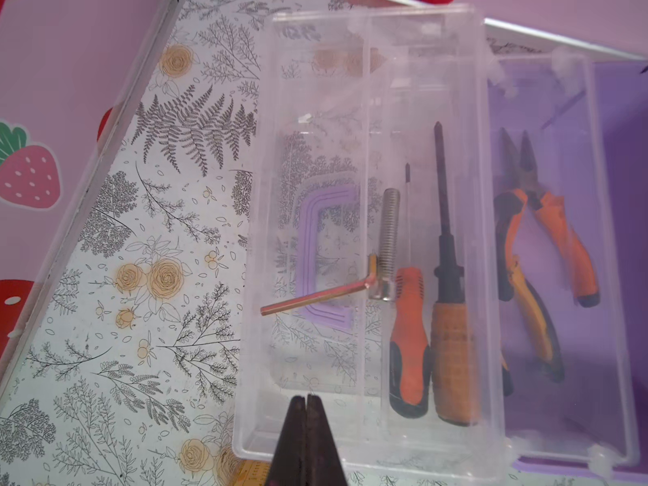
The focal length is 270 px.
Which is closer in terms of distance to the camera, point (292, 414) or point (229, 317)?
point (292, 414)

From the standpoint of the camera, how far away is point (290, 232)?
11.01 inches

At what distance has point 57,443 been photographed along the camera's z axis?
24.6 centimetres

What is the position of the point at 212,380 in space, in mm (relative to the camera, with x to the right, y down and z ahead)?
(-110, 126, 254)

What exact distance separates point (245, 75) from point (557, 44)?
34.0 centimetres

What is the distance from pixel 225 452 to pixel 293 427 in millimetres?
232

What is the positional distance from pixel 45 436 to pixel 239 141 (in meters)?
0.35

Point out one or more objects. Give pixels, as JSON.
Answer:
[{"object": "bronze hex key", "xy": [317, 297]}, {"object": "clear tray", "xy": [370, 105]}, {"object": "bolt", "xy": [388, 235]}]

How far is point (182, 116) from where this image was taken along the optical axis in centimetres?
30.8

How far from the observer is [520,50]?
314mm

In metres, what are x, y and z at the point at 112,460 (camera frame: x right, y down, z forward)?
(-0.206, 0.198, 0.242)

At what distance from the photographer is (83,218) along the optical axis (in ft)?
0.96

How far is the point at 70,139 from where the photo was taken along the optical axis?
0.31 metres

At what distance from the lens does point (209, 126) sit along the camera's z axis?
305mm

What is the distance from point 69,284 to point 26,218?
9.5 cm

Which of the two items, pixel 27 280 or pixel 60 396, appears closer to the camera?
pixel 60 396

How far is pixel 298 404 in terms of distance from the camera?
85 millimetres

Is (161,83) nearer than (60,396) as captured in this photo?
No
